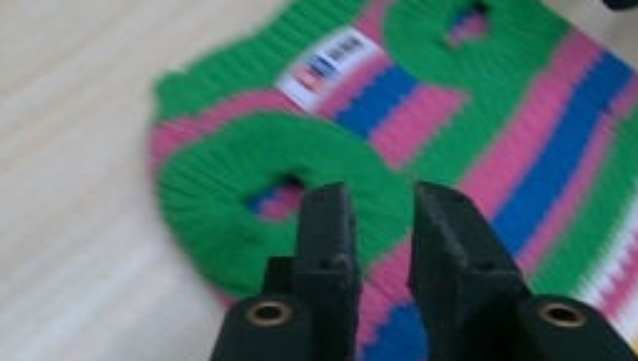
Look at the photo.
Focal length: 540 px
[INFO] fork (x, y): Not in this picture.
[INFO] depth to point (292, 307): 7.3 centimetres.
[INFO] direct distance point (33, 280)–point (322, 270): 10.7 centimetres.
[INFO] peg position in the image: Not in this picture.
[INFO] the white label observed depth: 18.6 centimetres.
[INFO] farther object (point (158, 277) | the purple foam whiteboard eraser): Not visible.
